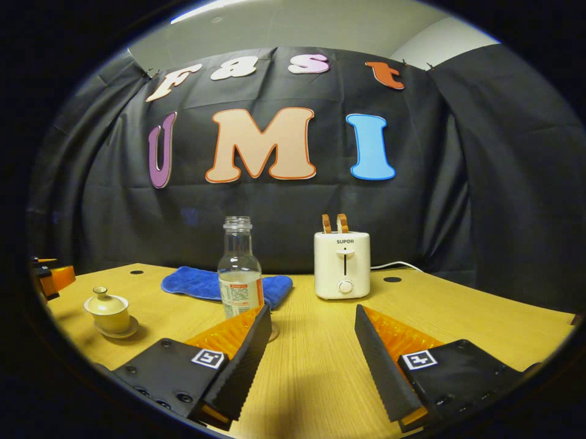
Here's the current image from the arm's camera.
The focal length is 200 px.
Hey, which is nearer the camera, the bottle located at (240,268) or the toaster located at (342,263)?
bottle
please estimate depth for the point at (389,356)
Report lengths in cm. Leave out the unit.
6.3
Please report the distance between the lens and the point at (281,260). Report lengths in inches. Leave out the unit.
25.5
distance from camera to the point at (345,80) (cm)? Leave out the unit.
62.3
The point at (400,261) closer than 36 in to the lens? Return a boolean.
true
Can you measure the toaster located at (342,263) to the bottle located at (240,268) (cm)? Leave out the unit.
23.2
